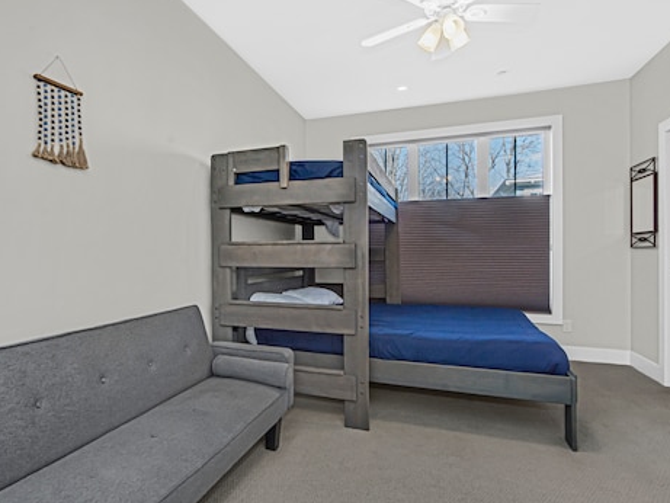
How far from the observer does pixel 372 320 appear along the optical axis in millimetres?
3196

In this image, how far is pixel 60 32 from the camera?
1628 millimetres

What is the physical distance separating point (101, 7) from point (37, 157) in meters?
0.89

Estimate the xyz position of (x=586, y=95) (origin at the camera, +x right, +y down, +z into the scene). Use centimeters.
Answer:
(248, -157, 436)

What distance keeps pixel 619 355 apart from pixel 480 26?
3416 mm

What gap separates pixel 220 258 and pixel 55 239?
3.82 feet

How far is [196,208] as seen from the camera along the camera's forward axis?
264 centimetres

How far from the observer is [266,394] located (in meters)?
2.05

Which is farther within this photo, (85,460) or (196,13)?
(196,13)

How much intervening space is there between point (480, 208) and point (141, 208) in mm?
3687

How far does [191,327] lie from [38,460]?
102cm

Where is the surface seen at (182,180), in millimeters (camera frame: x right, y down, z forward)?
(-1007, -462, 2503)

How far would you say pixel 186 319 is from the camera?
2.22 m

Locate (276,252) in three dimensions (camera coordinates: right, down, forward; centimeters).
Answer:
(-39, 0, 256)

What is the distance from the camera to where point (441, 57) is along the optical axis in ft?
9.06

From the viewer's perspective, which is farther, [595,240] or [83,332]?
[595,240]

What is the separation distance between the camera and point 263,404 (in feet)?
6.38

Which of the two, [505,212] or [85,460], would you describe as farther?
[505,212]

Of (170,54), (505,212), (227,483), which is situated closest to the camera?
(227,483)

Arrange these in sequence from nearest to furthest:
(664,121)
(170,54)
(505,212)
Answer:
(170,54) < (664,121) < (505,212)

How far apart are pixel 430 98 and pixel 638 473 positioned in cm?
361

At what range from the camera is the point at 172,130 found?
7.92 ft

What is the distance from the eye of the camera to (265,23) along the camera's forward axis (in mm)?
2863
